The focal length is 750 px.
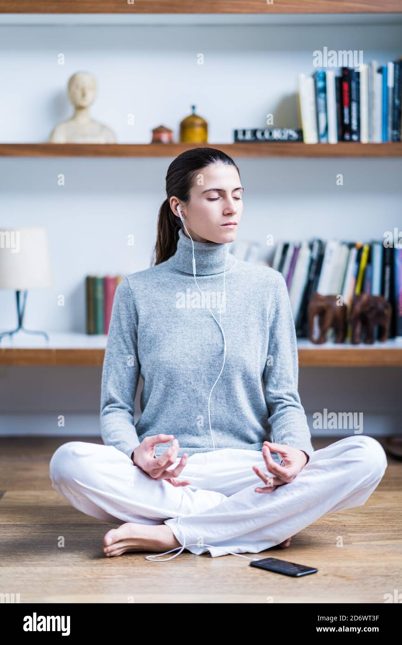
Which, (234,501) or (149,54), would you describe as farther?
(149,54)

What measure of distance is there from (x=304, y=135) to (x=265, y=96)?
0.30 m

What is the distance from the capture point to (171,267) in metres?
1.79

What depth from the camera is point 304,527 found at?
62.8 inches

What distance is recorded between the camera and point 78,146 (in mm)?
2477

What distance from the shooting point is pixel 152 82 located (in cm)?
269

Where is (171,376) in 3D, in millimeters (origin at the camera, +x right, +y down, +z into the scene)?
(-67, 120, 1665)

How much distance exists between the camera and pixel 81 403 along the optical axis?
9.32ft

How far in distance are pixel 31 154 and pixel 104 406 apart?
44.5 inches

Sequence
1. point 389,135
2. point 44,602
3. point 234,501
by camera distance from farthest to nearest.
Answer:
point 389,135 > point 234,501 > point 44,602

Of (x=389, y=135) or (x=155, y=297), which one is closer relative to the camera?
(x=155, y=297)

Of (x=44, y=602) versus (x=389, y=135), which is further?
(x=389, y=135)

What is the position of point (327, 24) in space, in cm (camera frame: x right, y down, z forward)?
(45, -106, 266)

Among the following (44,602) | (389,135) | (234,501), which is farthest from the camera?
(389,135)

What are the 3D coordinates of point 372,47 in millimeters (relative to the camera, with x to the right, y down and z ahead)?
(613, -987, 2676)

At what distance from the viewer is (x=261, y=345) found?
1.70m

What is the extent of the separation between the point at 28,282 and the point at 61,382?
0.49m

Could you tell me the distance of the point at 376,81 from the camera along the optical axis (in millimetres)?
2467

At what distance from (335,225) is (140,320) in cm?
128

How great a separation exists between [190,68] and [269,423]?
1508 millimetres

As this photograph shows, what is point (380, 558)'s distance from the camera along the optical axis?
157 centimetres

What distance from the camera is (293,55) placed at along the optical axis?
268cm

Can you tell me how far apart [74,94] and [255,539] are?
169 cm
